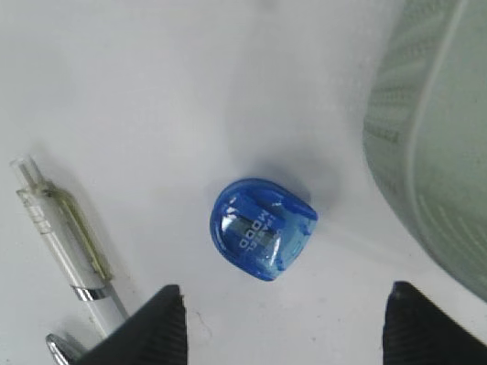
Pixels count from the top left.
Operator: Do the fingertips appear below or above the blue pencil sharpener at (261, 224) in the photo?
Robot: Below
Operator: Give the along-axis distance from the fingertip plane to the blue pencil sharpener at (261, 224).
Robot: Roughly 5.9 centimetres
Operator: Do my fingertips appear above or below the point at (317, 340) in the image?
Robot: Above
